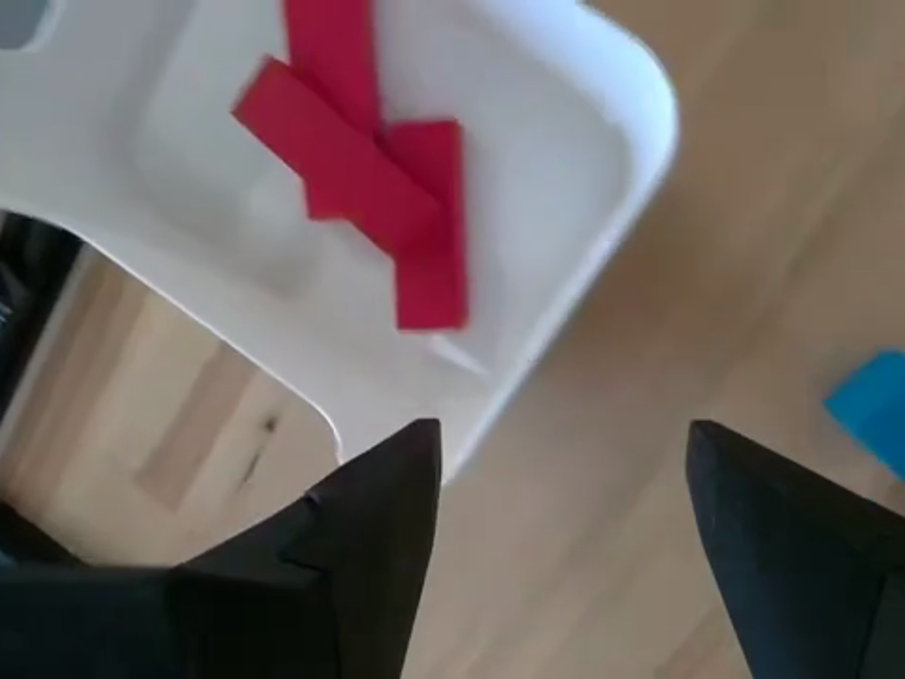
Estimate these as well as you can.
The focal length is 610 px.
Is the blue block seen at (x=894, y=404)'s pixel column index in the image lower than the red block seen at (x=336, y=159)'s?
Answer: No.
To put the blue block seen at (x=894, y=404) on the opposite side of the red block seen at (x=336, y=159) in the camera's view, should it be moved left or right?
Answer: Left.
